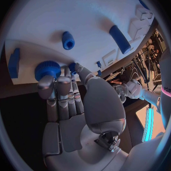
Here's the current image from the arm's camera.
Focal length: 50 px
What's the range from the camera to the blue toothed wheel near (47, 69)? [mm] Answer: about 76 millimeters
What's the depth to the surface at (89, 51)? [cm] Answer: about 9.9 centimeters
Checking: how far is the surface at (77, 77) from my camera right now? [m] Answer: about 0.215 meters
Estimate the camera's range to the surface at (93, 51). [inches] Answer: about 4.0 inches
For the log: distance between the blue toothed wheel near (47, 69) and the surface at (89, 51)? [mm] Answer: about 91 millimeters
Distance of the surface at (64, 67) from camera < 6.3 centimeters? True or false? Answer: false
